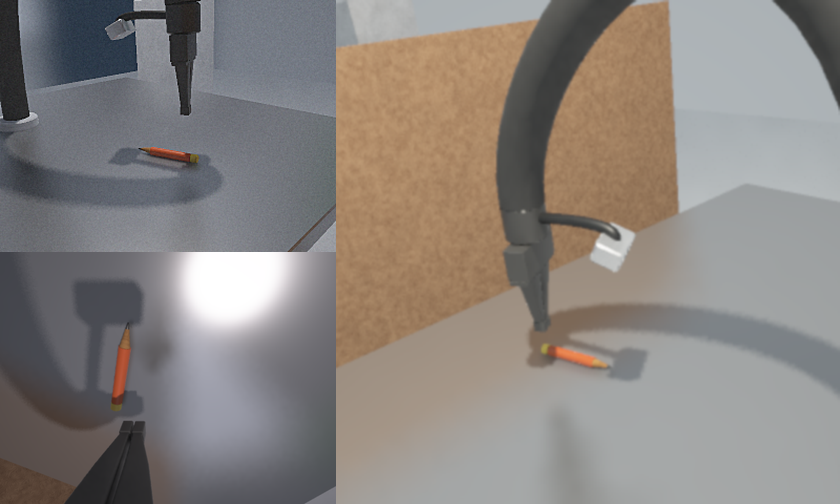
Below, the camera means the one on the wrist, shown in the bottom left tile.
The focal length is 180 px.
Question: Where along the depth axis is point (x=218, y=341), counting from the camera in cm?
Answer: About 20.0 centimeters.

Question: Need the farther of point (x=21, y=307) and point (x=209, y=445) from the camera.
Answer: Point (x=209, y=445).

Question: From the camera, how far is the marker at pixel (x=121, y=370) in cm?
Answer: About 20.6 centimeters.

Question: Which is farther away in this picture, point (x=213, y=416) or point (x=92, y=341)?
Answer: Point (x=213, y=416).

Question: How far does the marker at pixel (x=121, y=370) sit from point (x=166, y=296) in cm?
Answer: About 9.6 centimeters.

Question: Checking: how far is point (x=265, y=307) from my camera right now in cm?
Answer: About 18.2 centimeters.

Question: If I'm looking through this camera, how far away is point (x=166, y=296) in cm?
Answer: About 18.2 centimeters.

